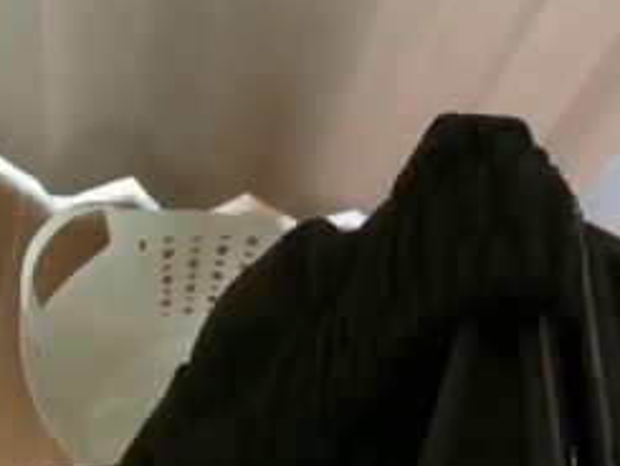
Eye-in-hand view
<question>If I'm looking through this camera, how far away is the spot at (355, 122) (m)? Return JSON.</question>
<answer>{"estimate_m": 1.21}</answer>
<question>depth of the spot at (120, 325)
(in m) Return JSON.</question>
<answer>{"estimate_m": 1.20}</answer>
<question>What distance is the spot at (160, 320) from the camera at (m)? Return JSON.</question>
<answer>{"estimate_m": 1.26}</answer>
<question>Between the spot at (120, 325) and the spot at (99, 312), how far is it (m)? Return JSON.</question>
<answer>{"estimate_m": 0.08}</answer>
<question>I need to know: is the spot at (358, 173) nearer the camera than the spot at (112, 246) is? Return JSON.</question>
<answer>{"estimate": false}</answer>
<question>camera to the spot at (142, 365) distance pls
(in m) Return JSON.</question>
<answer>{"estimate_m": 1.29}</answer>
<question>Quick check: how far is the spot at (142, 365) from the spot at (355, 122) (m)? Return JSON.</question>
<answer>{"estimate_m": 0.47}</answer>
